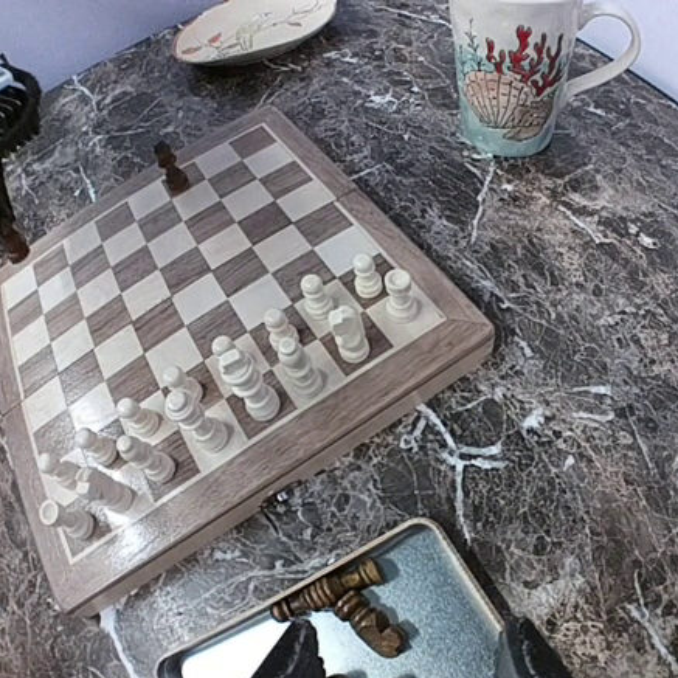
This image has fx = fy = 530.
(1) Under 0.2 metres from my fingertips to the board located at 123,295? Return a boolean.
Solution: False
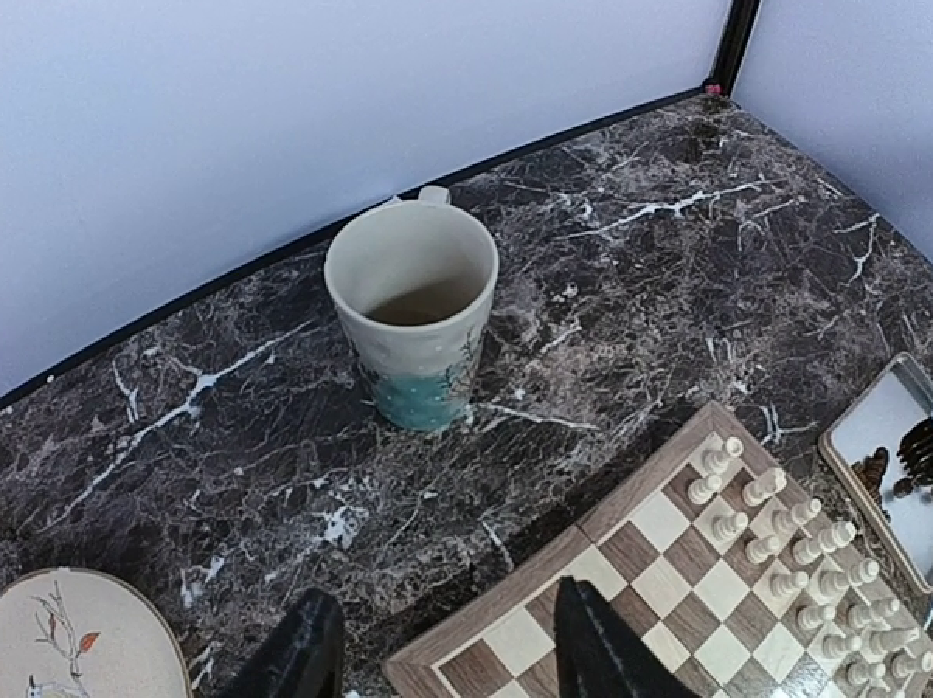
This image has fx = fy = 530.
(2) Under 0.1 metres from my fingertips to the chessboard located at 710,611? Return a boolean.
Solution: False
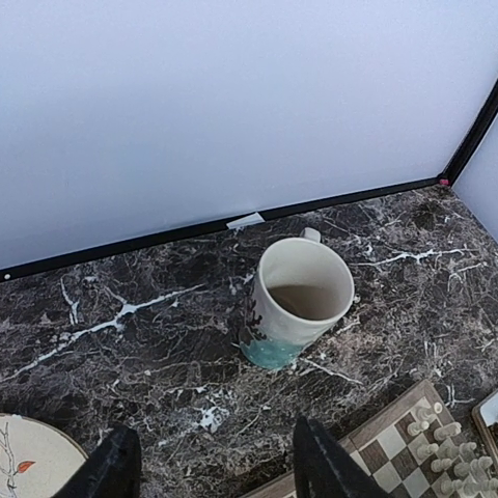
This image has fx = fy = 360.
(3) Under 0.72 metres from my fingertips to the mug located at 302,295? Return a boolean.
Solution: True
